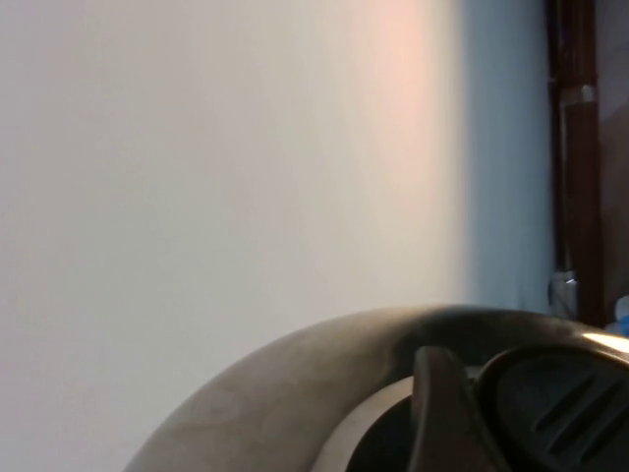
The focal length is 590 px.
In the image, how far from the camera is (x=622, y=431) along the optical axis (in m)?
0.11

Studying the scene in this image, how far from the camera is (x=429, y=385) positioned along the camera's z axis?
0.10 meters

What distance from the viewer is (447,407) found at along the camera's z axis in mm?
88
